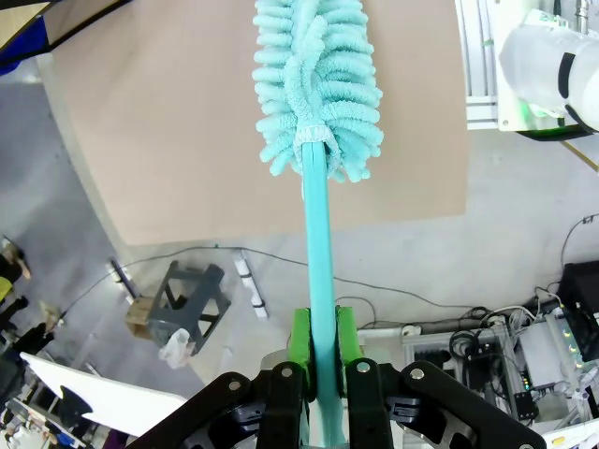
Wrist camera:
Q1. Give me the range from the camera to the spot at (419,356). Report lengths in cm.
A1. 163.9 cm.

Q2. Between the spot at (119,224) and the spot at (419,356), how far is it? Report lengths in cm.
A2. 159.1 cm.

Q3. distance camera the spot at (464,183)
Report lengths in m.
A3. 0.428 m.

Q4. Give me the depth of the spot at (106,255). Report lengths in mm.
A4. 1936 mm.

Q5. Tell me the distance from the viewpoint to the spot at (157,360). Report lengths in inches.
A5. 101.2 in.

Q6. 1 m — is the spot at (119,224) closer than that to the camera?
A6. Yes.

